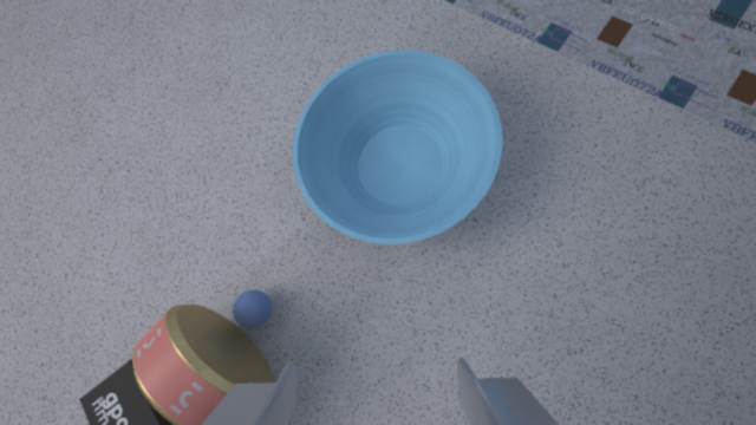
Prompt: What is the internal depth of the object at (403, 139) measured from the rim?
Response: approx. 0.043 metres

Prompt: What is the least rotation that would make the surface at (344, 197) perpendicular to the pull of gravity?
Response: approx. 51 degrees

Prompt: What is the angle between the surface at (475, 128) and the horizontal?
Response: approx. 51 degrees

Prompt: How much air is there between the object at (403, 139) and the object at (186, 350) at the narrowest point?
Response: approx. 0.101 metres

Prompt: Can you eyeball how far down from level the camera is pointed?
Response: approx. 72 degrees

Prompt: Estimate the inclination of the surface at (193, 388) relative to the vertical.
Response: approx. 66 degrees

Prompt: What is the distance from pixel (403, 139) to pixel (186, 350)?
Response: approx. 0.209 metres

